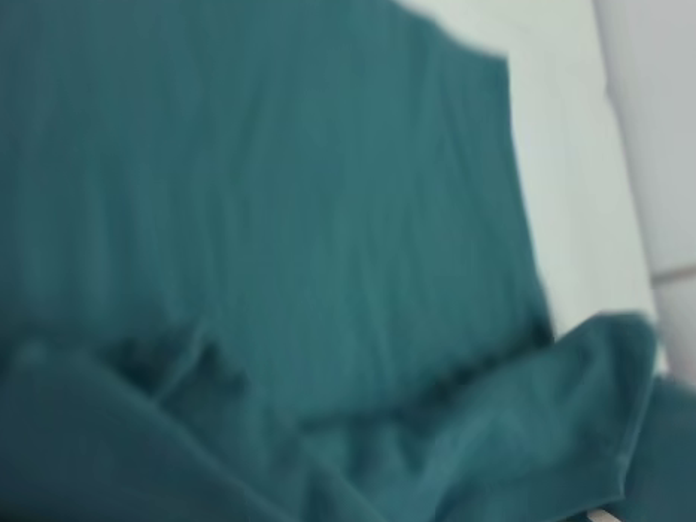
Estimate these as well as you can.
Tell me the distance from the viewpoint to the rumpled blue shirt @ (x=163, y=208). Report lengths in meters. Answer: 0.345 meters
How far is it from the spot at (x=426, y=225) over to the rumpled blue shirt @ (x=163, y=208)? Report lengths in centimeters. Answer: 21.7 centimeters
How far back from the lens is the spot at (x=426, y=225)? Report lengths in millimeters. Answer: 528 millimeters
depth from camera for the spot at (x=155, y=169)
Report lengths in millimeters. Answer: 346 millimeters
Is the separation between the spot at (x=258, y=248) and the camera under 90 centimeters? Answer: yes
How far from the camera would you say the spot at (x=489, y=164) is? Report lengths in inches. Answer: 24.4 inches
